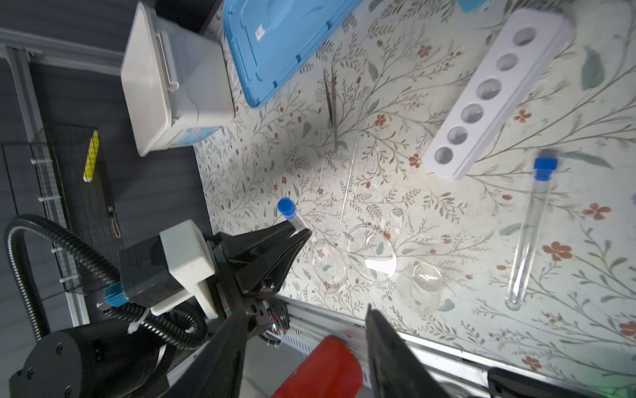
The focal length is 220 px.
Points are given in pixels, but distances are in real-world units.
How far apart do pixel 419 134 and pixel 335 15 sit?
0.217m

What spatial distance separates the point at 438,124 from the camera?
279 millimetres

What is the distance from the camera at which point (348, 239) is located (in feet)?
1.325

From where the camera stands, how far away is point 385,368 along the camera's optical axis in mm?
75

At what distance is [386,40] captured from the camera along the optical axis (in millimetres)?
304

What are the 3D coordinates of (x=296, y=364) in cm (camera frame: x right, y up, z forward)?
(-2.6, -42.1, 59.0)

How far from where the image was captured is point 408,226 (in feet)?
1.069

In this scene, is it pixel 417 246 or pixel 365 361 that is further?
pixel 365 361

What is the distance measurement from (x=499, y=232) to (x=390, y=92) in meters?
0.210

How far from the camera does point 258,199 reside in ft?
1.907

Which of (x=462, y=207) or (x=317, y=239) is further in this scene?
(x=317, y=239)

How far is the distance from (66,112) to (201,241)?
803mm

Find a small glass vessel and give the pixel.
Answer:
(421,279)

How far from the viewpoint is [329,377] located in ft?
1.307

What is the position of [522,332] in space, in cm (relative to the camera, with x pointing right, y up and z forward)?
(24.8, -14.8, 25.5)

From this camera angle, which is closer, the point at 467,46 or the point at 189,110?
the point at 467,46

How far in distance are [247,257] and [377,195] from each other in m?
0.221

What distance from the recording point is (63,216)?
57.9 centimetres
